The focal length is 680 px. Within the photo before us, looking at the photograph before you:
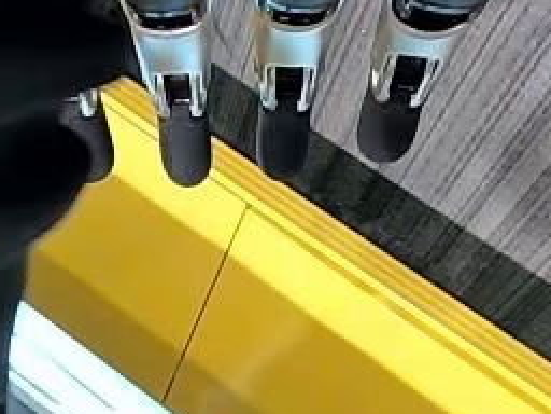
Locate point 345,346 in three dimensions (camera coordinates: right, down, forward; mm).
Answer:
(71, 143, 684)

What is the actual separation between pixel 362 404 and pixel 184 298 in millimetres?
229

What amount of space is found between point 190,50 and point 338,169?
67.6 cm

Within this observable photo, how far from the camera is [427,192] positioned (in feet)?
2.58

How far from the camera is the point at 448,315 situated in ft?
2.09

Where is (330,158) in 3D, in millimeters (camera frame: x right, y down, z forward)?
(65, -55, 821)

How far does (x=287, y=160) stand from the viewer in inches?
7.56

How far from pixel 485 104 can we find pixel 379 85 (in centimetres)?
59.2

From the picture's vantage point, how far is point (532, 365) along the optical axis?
2.050 feet

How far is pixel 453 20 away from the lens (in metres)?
0.13

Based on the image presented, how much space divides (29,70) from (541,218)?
74.9 cm

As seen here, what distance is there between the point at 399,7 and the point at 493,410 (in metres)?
0.58

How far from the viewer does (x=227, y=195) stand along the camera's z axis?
674 millimetres

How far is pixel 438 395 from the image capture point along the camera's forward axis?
65.8cm

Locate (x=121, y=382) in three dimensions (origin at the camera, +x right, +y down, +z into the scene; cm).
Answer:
(-20.6, 23.6, 88.1)

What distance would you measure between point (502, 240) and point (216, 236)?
32.2 cm

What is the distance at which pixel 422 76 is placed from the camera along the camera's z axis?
15.1 centimetres

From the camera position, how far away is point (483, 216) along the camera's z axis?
0.77 meters
